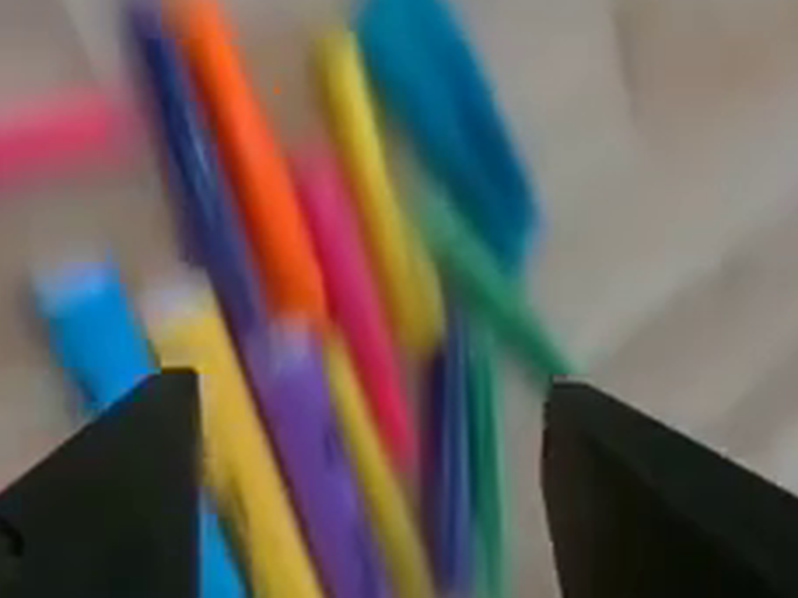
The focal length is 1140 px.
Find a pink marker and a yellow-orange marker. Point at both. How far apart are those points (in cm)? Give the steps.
Pink marker: at (330, 218), depth ≈ 26.9 cm
Yellow-orange marker: at (393, 243), depth ≈ 27.9 cm
Difference in the image plane ≈ 1.7 cm
Depth difference = 27.9 − 26.9 = 1.0 cm
Straight-line distance = √(difference in the image plane² + depth difference²) = √(1.7² + 1.0²) = 2.0 cm
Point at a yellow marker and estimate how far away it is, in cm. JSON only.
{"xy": [183, 323], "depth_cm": 24.9}
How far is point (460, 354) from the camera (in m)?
0.294
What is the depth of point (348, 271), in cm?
27.3
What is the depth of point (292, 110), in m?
0.269
